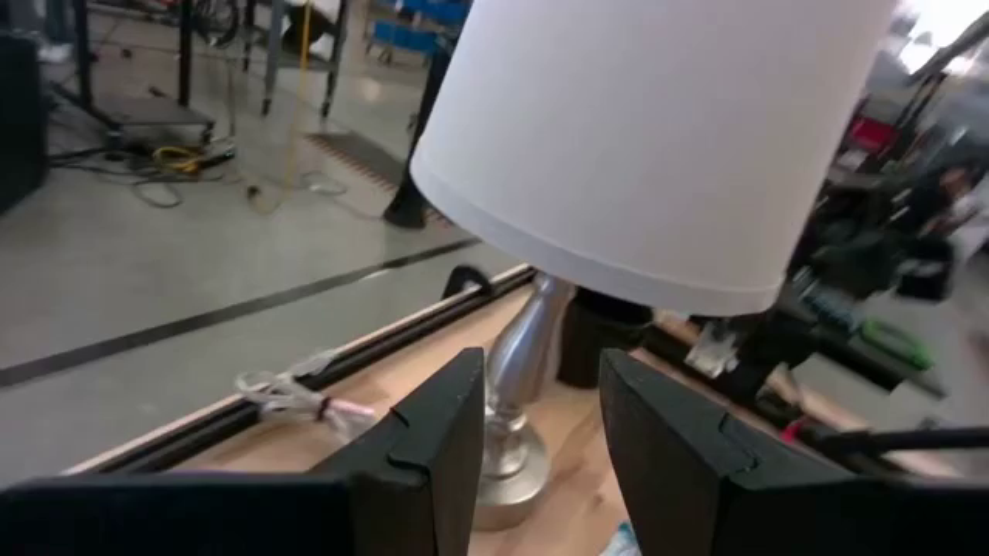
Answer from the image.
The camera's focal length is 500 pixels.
what's the side-to-side gap from the fingers to the white shade
(Unit: centimetres)

right 5.7 cm

What's the approach-axis offset to the white shade from the fingertips (centimetres)?

13.6 cm

wrist camera: gripper needs up or down to point at the white shade?

up

